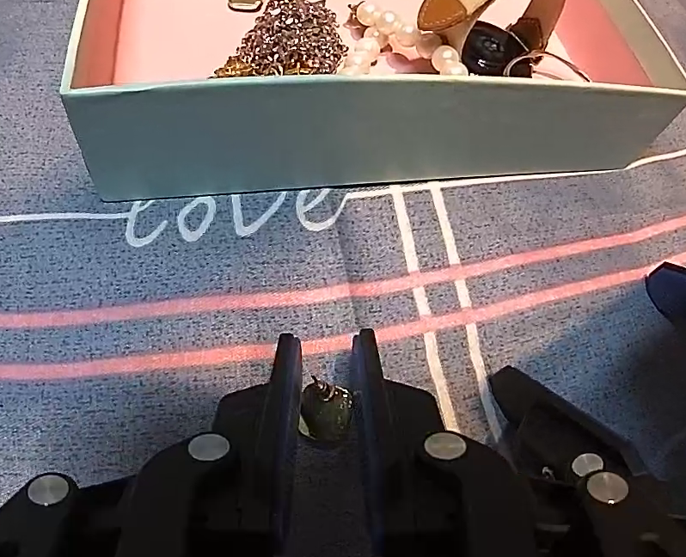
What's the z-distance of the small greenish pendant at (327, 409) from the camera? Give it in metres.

0.127 m or so.

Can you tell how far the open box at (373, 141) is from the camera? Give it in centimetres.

The open box at (373, 141) sits about 14.5 cm away.

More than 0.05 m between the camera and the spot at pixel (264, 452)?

Yes

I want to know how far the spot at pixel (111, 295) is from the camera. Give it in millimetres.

134 mm, roughly.

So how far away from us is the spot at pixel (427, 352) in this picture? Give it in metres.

It's 0.150 m away.

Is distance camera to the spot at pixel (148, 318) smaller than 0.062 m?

No

